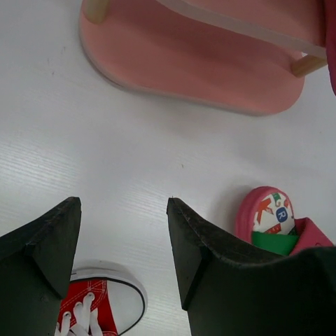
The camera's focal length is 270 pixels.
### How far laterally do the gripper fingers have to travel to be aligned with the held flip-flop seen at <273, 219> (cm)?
21.1 to the right

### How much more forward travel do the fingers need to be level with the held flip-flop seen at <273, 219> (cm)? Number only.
11.5

